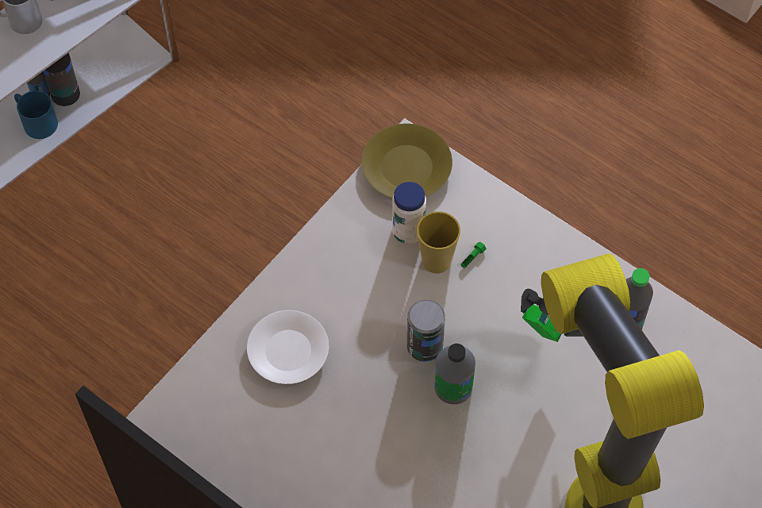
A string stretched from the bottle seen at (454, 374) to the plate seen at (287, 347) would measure 0.33 meters.
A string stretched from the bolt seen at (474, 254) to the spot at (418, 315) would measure 0.24 meters.
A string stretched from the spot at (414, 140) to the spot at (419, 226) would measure 0.27 meters.
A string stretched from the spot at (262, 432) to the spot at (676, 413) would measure 0.86 meters.
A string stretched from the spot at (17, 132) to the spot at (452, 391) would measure 1.84 meters.
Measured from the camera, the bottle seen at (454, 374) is 2.74 meters away.
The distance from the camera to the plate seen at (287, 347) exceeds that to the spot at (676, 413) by 0.66 meters.
